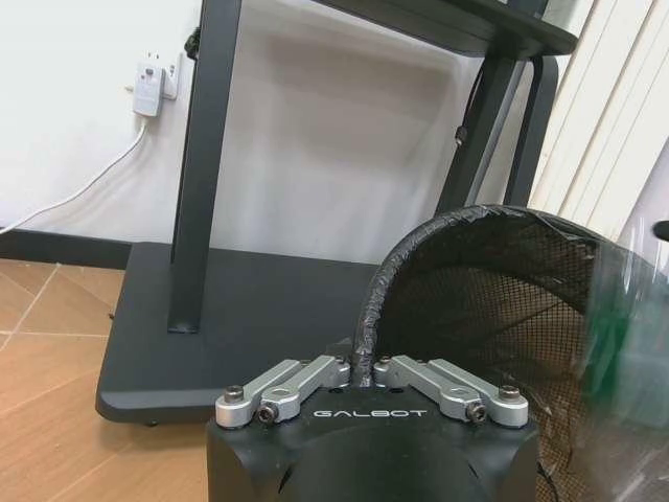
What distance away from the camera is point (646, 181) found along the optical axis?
0.965 meters

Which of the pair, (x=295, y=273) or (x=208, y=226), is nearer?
(x=208, y=226)

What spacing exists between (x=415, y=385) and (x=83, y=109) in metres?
0.782

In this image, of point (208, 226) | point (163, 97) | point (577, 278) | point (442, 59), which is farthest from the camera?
point (442, 59)

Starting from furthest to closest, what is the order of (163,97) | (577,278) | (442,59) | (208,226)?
(442,59)
(163,97)
(208,226)
(577,278)

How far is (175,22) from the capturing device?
69.1 centimetres

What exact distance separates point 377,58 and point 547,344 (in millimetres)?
708

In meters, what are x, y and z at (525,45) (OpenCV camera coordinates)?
(0.294, -0.329, 0.633)

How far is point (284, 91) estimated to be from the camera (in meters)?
0.785

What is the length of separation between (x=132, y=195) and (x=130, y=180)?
0.028 metres

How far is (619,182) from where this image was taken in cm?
91.8

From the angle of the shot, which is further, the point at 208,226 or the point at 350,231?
the point at 350,231

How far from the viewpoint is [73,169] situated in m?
0.739

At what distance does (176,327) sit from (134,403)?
128 mm

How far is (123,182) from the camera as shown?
0.771 m

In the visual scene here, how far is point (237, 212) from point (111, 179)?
24.0cm

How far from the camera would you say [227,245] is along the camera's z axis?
0.875 meters

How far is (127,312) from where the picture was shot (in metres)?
0.562

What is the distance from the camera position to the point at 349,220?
937 mm

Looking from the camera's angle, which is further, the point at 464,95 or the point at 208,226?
the point at 464,95

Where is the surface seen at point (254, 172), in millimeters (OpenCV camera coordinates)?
(-164, -172, 832)

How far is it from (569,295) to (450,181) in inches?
25.20

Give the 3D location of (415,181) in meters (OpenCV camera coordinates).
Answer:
(0.182, -0.174, 0.944)
